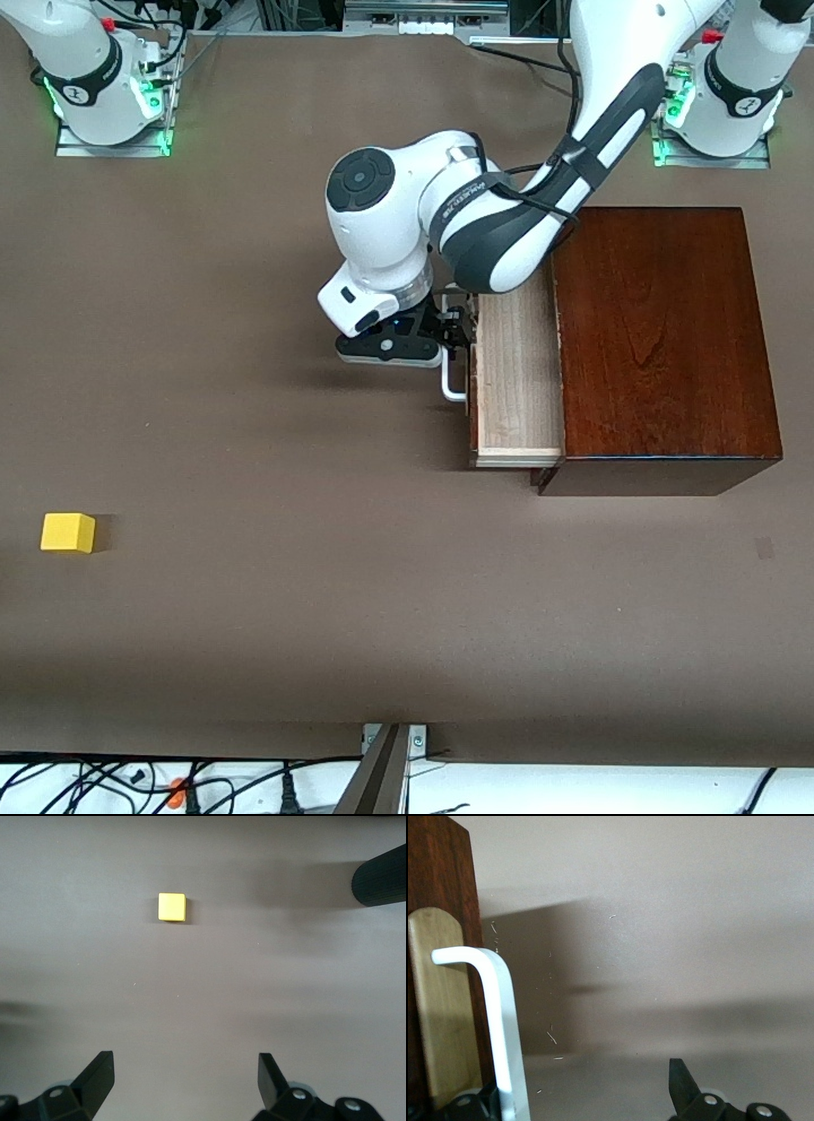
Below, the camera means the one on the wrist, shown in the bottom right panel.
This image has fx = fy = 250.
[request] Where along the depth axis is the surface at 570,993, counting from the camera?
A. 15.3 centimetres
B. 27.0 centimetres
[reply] B
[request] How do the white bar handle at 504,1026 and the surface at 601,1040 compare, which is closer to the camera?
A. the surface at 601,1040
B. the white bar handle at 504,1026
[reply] B
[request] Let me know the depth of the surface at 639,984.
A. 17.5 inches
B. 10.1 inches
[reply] B
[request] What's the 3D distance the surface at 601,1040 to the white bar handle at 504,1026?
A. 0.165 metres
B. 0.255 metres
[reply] A
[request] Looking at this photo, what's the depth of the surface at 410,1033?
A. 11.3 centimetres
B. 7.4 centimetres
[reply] A
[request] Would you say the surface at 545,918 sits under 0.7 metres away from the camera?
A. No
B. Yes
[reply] B
